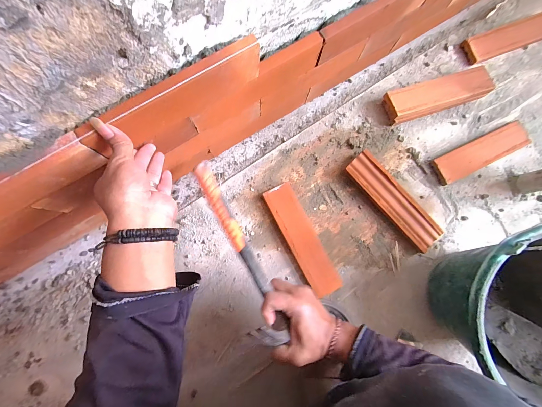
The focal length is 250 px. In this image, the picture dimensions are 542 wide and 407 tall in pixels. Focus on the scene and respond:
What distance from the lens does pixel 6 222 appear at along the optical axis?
0.319 metres

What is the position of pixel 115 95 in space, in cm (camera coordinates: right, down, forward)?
(-17.1, -11.8, 27.0)

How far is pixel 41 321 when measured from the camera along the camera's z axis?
460mm

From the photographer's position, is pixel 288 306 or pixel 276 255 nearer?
pixel 288 306

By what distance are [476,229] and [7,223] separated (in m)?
0.786

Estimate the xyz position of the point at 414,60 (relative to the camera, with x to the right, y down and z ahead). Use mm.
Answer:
(327, -326, 561)

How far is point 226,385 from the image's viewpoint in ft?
1.522

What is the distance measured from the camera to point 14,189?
269 millimetres

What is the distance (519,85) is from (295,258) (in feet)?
2.109

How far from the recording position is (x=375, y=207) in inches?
19.85

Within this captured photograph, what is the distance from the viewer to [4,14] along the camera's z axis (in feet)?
0.534

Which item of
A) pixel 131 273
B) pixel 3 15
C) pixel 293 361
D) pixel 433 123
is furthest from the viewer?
pixel 433 123

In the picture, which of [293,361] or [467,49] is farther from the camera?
[467,49]

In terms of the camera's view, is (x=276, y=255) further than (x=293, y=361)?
Yes

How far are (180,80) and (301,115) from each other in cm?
31.9

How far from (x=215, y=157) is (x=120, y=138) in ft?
0.836

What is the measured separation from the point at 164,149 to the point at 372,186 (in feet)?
1.264

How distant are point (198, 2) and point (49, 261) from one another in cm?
53.3

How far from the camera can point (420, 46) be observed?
57.0 cm

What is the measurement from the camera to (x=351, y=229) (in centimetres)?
50.4

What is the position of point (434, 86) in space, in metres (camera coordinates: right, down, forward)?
(0.337, -0.240, 0.506)

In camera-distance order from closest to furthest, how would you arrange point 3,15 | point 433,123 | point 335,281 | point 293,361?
point 3,15 < point 293,361 < point 335,281 < point 433,123

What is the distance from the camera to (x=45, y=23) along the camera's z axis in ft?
0.597
